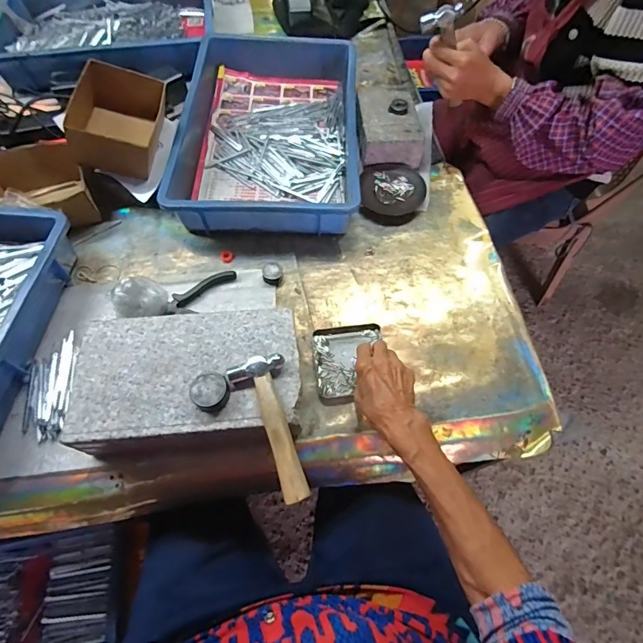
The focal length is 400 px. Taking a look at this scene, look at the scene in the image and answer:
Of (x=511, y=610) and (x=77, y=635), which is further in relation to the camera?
(x=77, y=635)

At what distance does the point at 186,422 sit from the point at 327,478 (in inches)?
7.52

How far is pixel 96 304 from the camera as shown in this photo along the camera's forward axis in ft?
1.880

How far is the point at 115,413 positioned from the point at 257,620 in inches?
9.72

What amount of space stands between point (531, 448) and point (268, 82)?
2.678 feet

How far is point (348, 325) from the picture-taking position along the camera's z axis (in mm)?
561

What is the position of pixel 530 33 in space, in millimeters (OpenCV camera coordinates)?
(373, -515, 692)

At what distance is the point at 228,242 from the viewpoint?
2.056ft

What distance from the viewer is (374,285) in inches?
23.45

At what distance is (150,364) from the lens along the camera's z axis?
0.453 metres

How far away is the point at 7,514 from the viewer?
0.492 m

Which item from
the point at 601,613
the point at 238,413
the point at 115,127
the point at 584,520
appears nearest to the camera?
the point at 238,413

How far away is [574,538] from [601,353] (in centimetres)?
51.3

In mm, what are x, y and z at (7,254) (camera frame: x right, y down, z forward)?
(-454, -99, 580)

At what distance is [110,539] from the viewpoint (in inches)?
25.13

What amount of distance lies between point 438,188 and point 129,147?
1.633 feet

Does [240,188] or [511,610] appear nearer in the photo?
[511,610]

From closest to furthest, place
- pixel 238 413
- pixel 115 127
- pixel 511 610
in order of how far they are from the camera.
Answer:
pixel 511 610 < pixel 238 413 < pixel 115 127

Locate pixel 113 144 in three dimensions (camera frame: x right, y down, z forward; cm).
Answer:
(-29.9, -25.6, 57.1)

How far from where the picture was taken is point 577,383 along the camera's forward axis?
1103 millimetres

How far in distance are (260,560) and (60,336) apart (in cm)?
39.5

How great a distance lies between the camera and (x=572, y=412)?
1068 millimetres

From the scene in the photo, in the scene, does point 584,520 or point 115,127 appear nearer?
point 115,127
